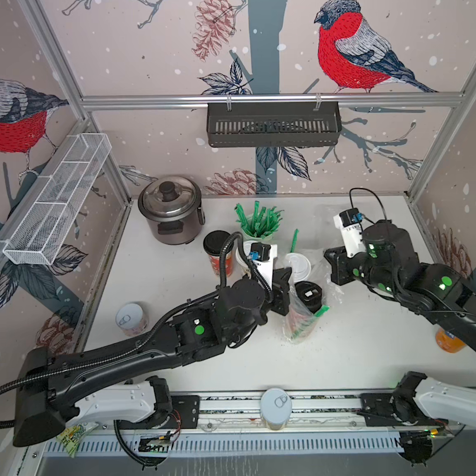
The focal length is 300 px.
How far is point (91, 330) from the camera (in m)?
0.897
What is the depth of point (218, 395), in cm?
78.4
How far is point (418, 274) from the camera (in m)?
0.504
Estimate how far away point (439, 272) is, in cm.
47.0
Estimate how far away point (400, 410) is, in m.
0.669
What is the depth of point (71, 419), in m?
0.467
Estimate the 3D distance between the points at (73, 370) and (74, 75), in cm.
84.7
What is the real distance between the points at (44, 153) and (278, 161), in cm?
76.0
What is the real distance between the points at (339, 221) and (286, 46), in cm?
57.2
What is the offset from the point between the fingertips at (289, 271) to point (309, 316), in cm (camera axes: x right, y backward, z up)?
4.4, 0.7, -9.9
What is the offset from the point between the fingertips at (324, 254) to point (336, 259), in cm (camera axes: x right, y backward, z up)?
-0.2, 11.1, 0.2
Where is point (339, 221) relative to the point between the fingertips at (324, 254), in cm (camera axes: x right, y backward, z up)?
1.0, 8.9, 7.6
